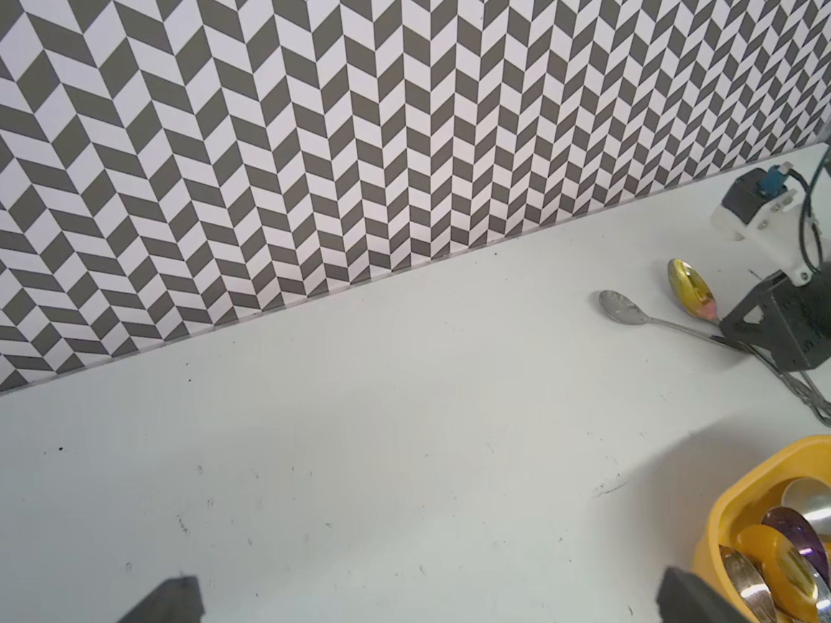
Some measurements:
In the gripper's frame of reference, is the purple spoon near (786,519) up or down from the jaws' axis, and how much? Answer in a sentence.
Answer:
The up/down move of the end effector in its own frame that lines it up with the purple spoon near (786,519) is 7.2 inches down.
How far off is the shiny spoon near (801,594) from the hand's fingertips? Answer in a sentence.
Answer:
The straight-line distance between the gripper tips and the shiny spoon near (801,594) is 13.9 inches.
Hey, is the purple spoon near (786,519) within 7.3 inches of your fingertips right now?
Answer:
no
